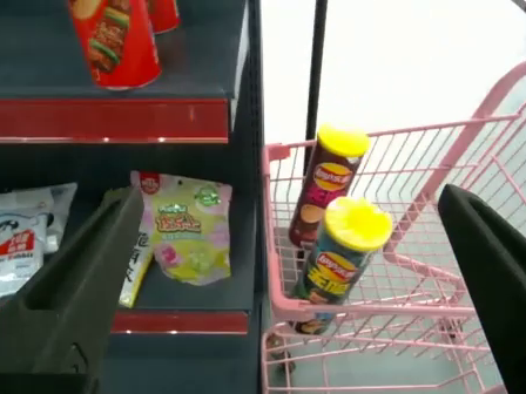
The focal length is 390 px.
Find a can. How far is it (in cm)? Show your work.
Pixel: (113, 25)
Edges: (84, 48), (151, 32)
Size in the image = sqrt((151 - 84)^2 + (48 - 32)^2) = 69 px
Real size: about 5.9 cm
Depth = focal length * real size / size in the image = 390 * 5.9 / 69 = 33.3 cm
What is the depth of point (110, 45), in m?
0.328
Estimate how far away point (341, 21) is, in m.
2.833
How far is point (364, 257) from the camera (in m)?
0.396
